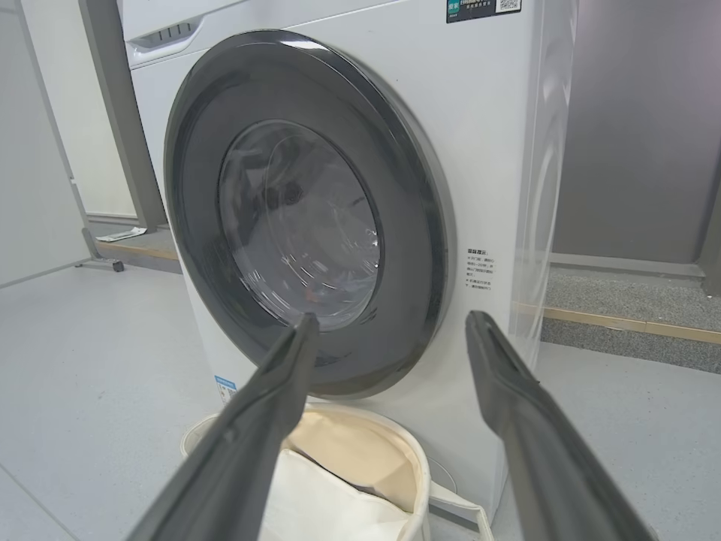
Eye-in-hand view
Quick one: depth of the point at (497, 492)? 53.1 centimetres
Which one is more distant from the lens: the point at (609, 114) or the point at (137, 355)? the point at (137, 355)
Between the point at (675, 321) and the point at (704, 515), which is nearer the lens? the point at (704, 515)
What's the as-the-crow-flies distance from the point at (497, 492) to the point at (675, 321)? 74.2 centimetres
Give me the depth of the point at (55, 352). 132.0 centimetres
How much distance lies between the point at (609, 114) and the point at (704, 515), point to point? 101.6 centimetres
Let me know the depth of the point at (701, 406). 76.5 centimetres
